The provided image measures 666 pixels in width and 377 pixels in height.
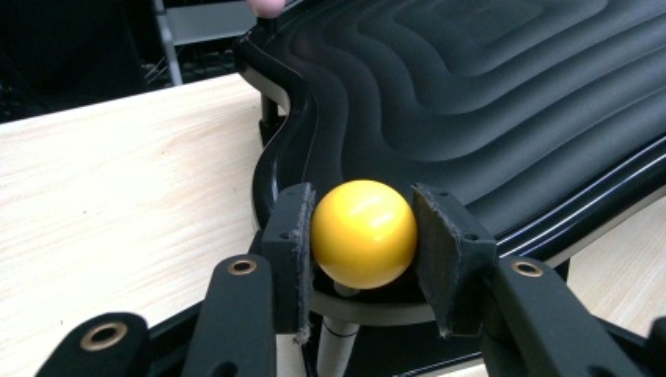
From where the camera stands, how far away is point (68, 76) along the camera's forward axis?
129.8 centimetres

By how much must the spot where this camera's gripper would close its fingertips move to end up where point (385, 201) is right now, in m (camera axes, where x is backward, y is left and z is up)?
(0.022, -0.005, 0.004)

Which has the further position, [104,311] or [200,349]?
[104,311]

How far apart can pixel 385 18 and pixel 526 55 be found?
9.6 centimetres

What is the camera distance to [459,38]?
19.3 cm

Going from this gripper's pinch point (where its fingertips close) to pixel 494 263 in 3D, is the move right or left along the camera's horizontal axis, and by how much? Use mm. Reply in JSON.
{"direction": "right", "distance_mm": 24}

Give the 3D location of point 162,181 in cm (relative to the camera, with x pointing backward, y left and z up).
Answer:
(-29.5, 14.8, 0.7)

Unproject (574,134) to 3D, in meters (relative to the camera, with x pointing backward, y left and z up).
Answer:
(-0.140, -0.100, 0.023)

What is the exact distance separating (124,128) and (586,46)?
38.3 cm

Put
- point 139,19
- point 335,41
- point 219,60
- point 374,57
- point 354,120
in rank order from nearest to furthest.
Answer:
point 354,120 → point 374,57 → point 335,41 → point 139,19 → point 219,60

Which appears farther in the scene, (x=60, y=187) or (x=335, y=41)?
(x=60, y=187)

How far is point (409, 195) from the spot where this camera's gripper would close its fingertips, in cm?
2.4

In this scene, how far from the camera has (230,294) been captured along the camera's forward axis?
2.37 inches

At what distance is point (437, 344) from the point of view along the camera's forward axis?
20.6 centimetres

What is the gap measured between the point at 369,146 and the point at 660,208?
0.338m

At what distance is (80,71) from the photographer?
4.218ft

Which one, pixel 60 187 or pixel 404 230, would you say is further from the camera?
pixel 60 187

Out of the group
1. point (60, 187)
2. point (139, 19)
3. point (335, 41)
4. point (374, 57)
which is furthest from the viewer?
point (139, 19)

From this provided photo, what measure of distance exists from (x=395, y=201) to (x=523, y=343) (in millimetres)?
46

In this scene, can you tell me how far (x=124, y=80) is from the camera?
131.1 cm

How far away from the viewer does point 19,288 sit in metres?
0.215

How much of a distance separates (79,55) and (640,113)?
1.600m

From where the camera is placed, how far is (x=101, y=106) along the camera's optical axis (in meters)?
0.371

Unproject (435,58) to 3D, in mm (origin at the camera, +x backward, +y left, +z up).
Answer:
(-187, -57, 72)

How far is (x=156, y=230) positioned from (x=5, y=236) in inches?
4.00

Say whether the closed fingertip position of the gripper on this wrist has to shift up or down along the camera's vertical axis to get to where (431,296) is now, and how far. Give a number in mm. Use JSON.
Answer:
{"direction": "down", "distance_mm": 19}

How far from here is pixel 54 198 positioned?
0.270 meters
